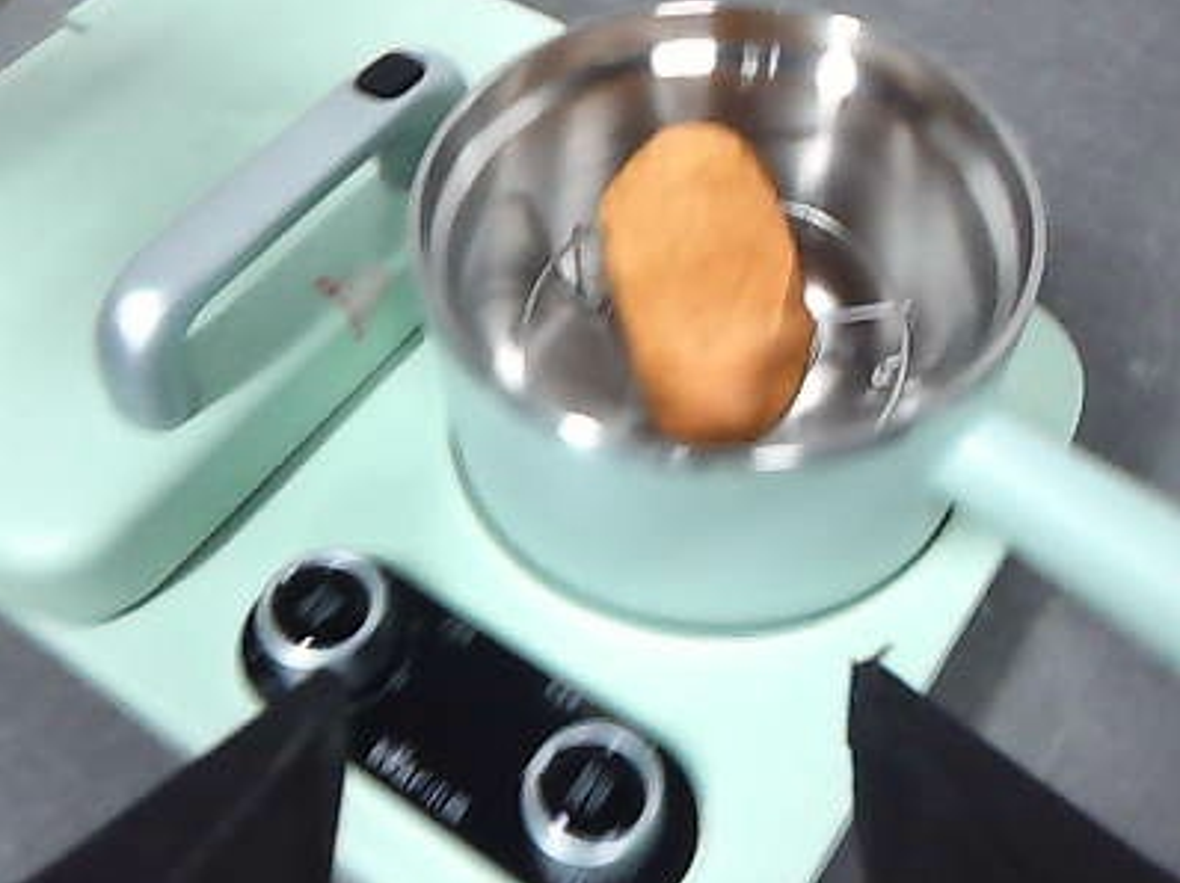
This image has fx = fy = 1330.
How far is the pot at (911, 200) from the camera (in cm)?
34.3
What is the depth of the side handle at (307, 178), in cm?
37.4
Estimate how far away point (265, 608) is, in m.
0.34
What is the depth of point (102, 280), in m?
0.39
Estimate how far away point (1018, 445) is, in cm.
31.6
